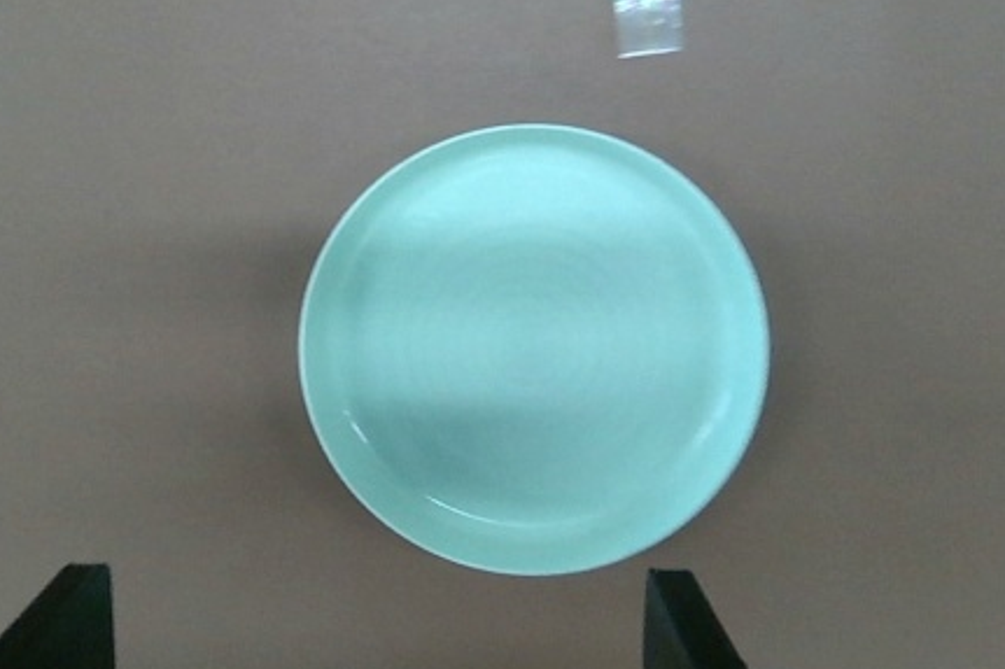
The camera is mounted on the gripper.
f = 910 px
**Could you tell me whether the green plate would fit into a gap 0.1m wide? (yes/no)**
no

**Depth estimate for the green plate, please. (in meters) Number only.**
0.371

